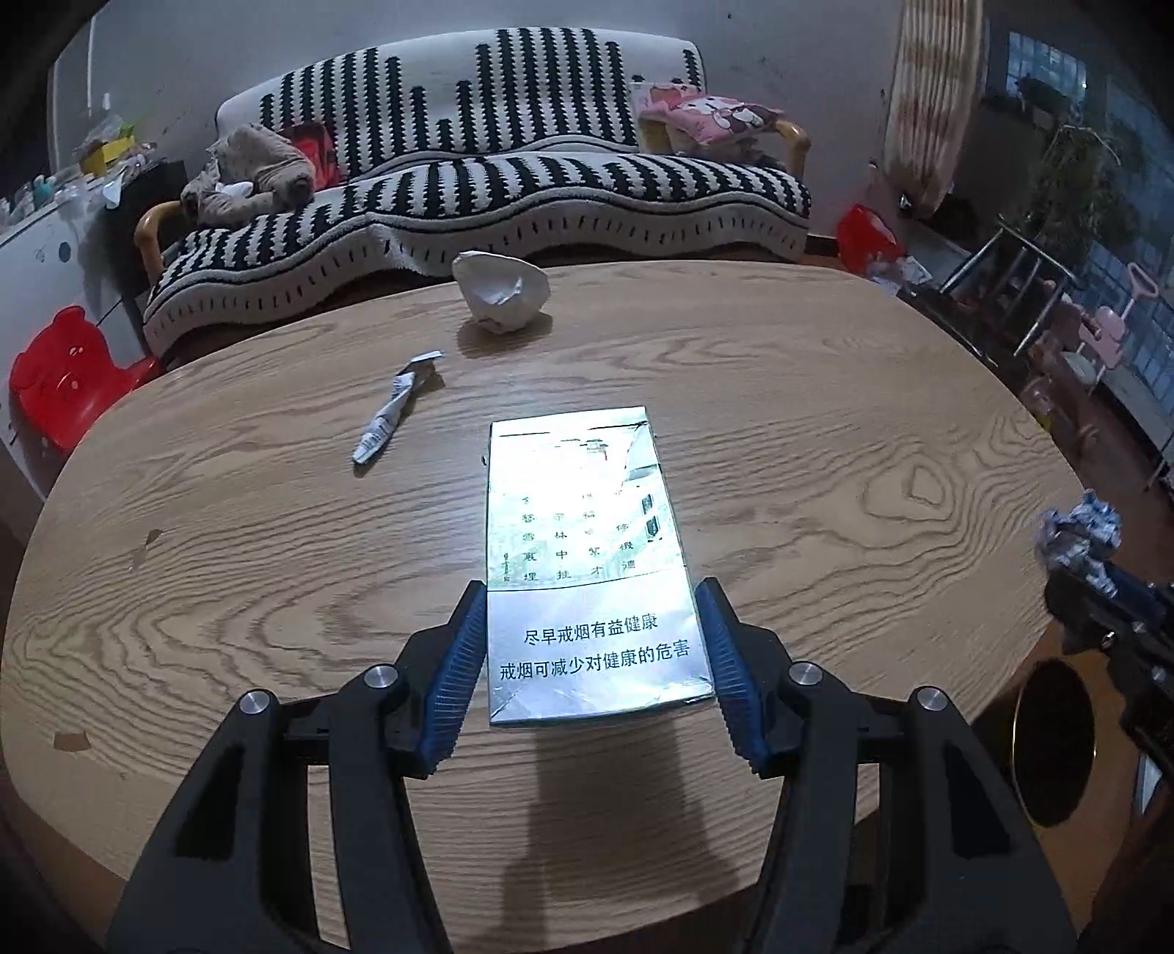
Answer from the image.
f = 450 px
What's the 3D distance the wooden table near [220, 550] to the twisted small wrapper near [392, 418]? Answer in a sentence.
The wooden table and the twisted small wrapper are 15.3 cm apart.
Judging by the image, how wide do you think the silver cigarette pack is? Answer in a sentence.
In reality, the silver cigarette pack is 5.4 cm wide.
Tell which is farther away: the silver cigarette pack or the crumpled white paper. Answer in a sentence.
In terms of distance to the camera, between the silver cigarette pack and the crumpled white paper the larger belongs to the crumpled white paper.
For my depth test, please say which of the wooden table and the striped sofa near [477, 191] is the farther object. Answer in a sentence.
Of the wooden table and the striped sofa, the more distant from the viewpoint is the striped sofa.
